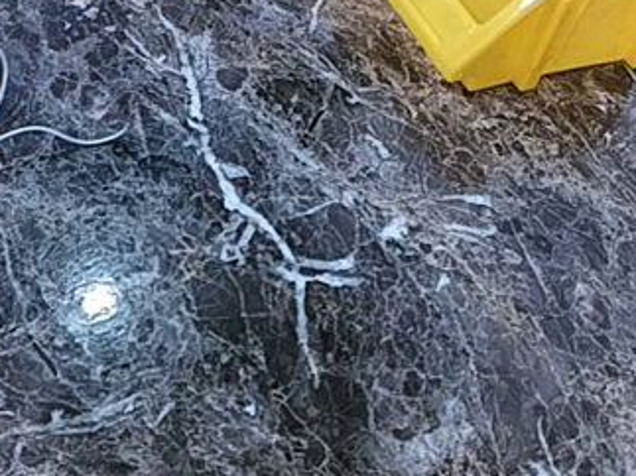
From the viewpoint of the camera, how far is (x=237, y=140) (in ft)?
1.005

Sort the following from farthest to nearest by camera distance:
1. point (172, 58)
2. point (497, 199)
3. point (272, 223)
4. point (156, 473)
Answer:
point (172, 58) > point (497, 199) > point (272, 223) > point (156, 473)

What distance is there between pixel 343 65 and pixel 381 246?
0.110 m

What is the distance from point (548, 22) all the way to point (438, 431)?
195 mm

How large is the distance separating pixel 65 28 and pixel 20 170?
0.100 meters

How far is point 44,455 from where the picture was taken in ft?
0.723

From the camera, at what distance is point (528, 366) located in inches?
10.24

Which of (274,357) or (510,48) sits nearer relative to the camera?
(274,357)

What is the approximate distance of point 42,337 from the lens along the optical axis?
24.5cm

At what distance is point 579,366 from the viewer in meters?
0.263

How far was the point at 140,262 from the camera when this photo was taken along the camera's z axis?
268mm

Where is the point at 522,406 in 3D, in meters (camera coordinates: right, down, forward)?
(0.081, 0.065, 0.251)

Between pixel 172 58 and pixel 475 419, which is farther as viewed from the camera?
pixel 172 58

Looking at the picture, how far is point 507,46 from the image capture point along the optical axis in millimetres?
309

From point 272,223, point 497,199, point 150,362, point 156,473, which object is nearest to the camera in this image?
point 156,473

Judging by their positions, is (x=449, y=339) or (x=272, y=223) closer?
(x=449, y=339)

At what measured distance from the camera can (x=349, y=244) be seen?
0.927ft

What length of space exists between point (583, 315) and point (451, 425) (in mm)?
82

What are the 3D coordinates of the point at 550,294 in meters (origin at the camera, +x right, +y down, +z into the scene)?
(0.101, 0.023, 0.280)

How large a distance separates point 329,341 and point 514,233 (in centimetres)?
10.2

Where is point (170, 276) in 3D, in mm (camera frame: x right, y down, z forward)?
(-59, 15, 266)

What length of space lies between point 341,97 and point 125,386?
174mm

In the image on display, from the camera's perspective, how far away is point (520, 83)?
339 millimetres
